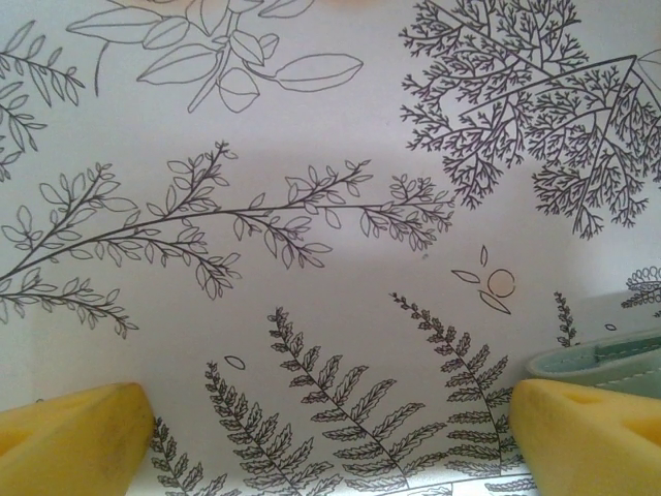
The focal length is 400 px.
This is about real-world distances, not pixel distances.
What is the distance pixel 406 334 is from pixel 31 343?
8.6 centimetres

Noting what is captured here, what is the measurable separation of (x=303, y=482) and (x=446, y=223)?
2.85 inches

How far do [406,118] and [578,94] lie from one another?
4.6cm

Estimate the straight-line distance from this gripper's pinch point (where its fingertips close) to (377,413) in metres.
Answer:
0.01

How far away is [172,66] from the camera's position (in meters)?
0.09

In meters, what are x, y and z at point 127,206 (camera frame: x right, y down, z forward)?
(-0.046, -0.010, 0.090)

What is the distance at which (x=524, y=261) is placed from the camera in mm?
102

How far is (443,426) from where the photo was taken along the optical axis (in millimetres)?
101

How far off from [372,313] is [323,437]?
33 mm

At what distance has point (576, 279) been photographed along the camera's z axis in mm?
104

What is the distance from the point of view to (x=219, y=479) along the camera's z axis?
0.313 ft

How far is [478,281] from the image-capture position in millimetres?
101

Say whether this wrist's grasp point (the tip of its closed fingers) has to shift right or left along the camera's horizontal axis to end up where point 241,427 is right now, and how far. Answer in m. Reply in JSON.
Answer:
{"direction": "left", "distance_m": 0.024}

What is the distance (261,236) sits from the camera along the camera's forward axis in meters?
0.09

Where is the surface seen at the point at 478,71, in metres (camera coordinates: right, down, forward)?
(0.035, -0.043, 0.098)

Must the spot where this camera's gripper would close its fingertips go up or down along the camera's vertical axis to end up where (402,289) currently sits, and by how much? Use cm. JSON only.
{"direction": "up", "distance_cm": 2.4}

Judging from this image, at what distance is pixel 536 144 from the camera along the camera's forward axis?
10.1cm

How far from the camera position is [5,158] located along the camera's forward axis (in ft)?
0.28

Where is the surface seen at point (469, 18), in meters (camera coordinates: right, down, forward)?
(0.033, -0.056, 0.097)

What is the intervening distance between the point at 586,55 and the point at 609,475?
0.10 meters

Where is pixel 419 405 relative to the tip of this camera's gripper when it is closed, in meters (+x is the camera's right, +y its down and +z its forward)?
(0.020, 0.005, 0.007)

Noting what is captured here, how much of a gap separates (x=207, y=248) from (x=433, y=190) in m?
0.06
